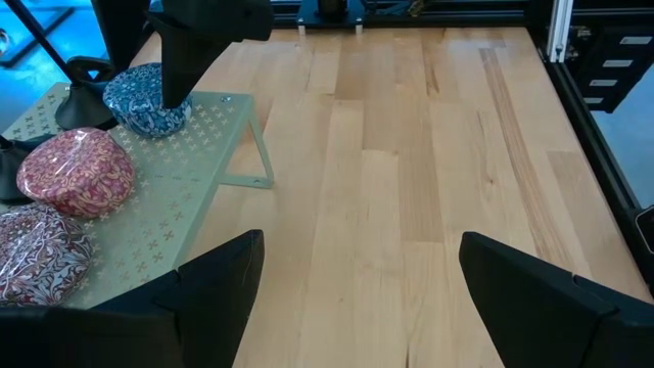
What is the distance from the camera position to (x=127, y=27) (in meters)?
0.259

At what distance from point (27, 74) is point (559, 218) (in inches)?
116.30

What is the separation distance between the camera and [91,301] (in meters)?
0.204

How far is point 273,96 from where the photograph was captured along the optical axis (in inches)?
20.62

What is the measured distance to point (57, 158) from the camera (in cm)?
22.1

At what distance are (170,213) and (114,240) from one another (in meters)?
0.040

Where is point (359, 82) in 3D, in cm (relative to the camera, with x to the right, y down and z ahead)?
(4.7, -16.9, 53.1)

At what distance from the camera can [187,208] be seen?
24.1cm

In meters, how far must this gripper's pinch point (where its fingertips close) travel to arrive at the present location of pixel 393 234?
0.270

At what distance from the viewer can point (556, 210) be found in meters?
0.376

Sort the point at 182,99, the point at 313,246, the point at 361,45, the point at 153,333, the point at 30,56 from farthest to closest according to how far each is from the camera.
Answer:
1. the point at 30,56
2. the point at 361,45
3. the point at 313,246
4. the point at 182,99
5. the point at 153,333

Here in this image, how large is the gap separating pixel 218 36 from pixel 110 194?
0.132 meters

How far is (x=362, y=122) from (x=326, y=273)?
0.231 metres

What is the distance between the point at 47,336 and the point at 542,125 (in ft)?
1.771

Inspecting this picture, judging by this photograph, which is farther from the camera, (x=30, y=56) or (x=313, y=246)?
(x=30, y=56)

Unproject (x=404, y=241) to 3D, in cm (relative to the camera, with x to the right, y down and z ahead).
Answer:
(8.2, 6.0, 36.4)

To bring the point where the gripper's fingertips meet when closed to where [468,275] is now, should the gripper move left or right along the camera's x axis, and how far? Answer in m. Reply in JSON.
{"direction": "right", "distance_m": 0.032}

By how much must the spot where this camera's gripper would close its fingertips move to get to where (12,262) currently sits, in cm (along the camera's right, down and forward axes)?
(-18.4, 2.2, 7.0)

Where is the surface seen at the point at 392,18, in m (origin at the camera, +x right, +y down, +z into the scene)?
(0.116, -0.312, 0.609)

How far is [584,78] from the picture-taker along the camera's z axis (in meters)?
0.652

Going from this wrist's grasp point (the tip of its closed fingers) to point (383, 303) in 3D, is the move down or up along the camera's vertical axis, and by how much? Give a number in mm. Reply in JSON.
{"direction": "down", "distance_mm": 96}

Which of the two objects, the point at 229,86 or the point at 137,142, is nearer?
the point at 137,142

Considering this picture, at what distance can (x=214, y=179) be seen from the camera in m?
0.257

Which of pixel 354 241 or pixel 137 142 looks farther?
pixel 354 241

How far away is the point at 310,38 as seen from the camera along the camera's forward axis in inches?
24.23

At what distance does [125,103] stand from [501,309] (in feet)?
0.938

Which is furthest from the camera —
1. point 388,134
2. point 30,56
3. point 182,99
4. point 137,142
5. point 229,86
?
point 30,56
